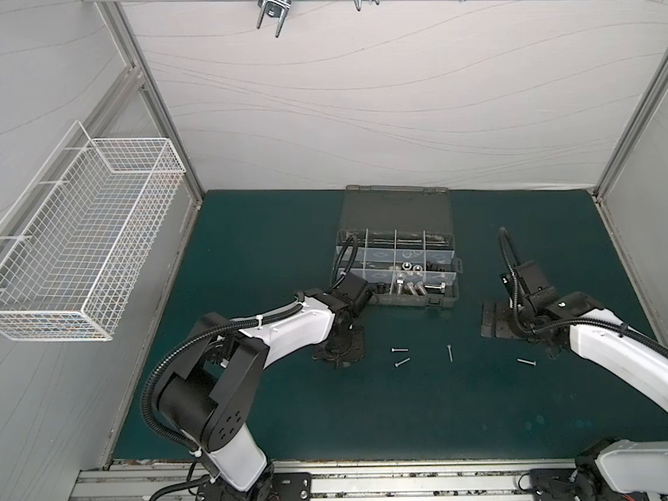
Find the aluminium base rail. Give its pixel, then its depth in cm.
(489, 498), 75.8 cm
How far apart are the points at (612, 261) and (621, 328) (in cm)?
64.0
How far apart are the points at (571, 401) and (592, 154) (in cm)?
68.4
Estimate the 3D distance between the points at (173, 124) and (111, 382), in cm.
62.6
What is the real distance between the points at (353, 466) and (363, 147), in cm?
74.4
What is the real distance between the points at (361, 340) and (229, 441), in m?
0.38
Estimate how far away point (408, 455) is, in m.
0.80
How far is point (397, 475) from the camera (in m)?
0.79
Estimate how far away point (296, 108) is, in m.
1.07
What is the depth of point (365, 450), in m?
0.81
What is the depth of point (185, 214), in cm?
122.9
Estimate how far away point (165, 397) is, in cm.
47.4
